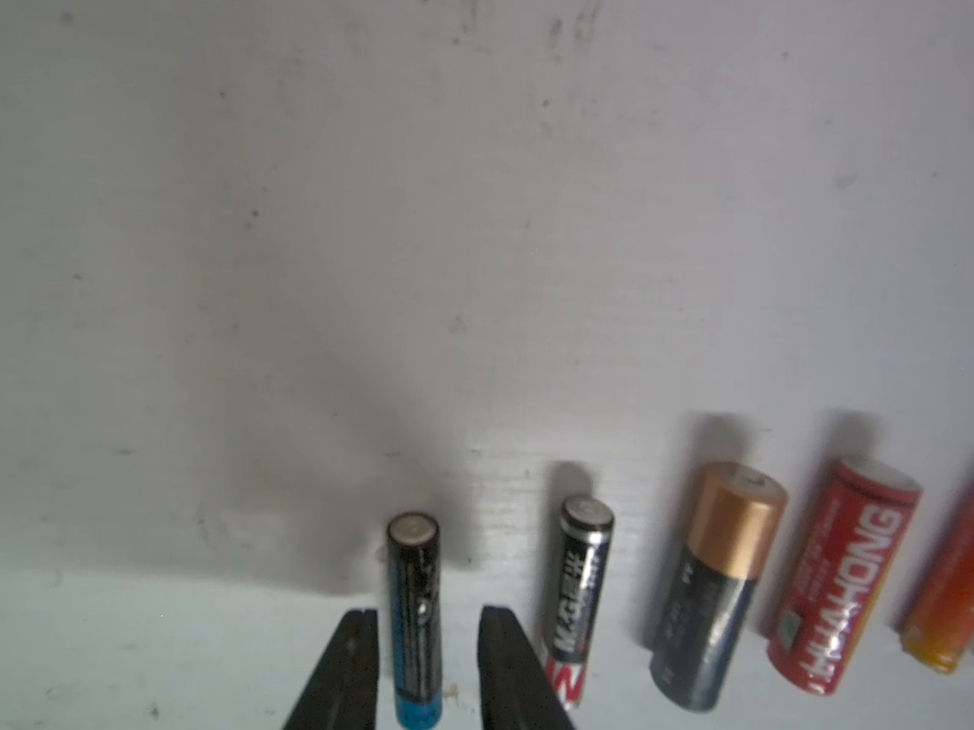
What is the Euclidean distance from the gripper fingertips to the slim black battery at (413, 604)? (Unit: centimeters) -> 0.7 cm
